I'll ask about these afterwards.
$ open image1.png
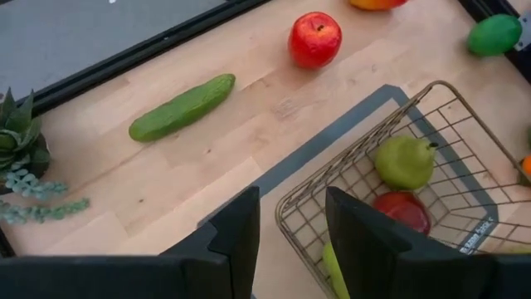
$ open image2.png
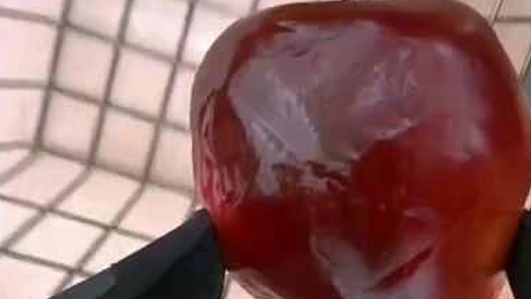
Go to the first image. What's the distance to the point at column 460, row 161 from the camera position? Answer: 45.3 cm.
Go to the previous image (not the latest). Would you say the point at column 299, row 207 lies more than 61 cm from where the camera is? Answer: No.
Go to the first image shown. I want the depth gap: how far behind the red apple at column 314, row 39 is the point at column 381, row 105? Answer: 7.5 cm.
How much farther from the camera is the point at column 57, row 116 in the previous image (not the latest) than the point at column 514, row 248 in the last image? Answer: 27.3 cm.
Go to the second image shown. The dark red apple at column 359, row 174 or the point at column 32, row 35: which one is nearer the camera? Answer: The dark red apple at column 359, row 174.
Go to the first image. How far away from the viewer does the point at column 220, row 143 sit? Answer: 39.2 cm.
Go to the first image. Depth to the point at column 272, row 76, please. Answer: 43.2 cm.
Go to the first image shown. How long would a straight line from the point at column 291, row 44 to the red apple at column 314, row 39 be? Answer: 3.8 cm.
